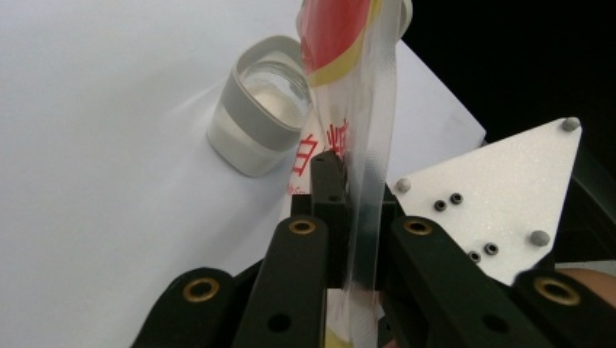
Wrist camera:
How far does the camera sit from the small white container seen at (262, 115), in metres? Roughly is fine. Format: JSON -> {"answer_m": 0.22}
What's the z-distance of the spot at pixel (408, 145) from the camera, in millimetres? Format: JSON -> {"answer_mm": 414}
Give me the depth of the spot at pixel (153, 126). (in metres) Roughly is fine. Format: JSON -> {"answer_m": 0.28}
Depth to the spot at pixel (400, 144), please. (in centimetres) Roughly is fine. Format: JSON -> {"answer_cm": 41}
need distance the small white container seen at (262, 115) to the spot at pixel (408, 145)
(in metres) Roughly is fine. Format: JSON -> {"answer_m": 0.26}
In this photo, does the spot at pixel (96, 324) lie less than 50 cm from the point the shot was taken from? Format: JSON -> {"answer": true}
